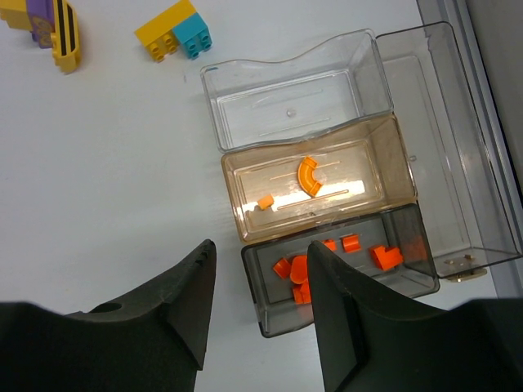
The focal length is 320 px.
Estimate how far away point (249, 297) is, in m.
0.332
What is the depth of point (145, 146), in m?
0.339
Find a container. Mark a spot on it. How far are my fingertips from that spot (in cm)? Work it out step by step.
Where the fingertips would meet: at (261, 248), depth ≈ 14.9 cm
Container: at (292, 100), depth ≈ 34.6 cm
Ahead = object depth - fingertip depth = 34.6 - 14.9 = 19.7 cm
Right of the fingertips ≈ 3.2 cm
Down from the fingertips ≈ -12.9 cm
Distance = √(ahead² + right² + down²) = √(19.7² + 3.2² + (-12.9)²) = 23.8 cm
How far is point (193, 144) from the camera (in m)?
0.340
